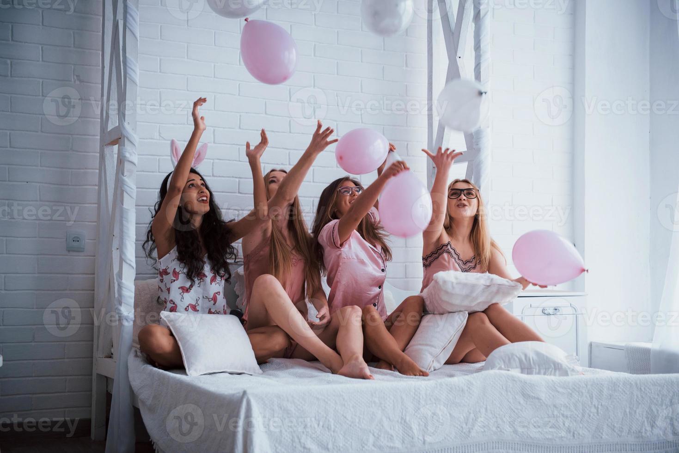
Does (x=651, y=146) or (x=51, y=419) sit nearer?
(x=51, y=419)

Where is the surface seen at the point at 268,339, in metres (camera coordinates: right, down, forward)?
(-0.25, 0.40, 2.13)

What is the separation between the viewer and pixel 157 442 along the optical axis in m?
1.75

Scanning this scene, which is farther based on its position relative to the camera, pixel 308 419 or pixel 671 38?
pixel 671 38

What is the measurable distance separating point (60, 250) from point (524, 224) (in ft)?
7.87

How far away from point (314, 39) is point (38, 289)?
5.82 feet

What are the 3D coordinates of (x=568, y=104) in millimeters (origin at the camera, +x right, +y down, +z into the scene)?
(1336, -712, 3508)

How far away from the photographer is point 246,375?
6.30 feet

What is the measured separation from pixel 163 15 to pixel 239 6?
3.26ft

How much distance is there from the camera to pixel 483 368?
6.28ft

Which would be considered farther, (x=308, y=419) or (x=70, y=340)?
(x=70, y=340)

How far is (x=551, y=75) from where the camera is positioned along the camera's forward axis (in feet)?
11.4

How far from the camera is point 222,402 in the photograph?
55.3 inches

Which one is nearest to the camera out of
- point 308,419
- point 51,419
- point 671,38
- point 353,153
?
point 308,419

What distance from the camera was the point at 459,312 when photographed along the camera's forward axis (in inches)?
86.0

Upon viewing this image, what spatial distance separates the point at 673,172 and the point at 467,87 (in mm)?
1781

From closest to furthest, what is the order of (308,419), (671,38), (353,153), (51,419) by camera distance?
(308,419), (353,153), (51,419), (671,38)

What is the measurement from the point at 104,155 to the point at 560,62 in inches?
101

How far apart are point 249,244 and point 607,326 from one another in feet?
6.97

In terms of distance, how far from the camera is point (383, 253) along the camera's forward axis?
265 centimetres

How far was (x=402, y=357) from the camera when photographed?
2.01 m

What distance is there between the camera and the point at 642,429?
1606 millimetres

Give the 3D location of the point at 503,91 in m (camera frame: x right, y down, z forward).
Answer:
(0.93, -0.77, 3.41)
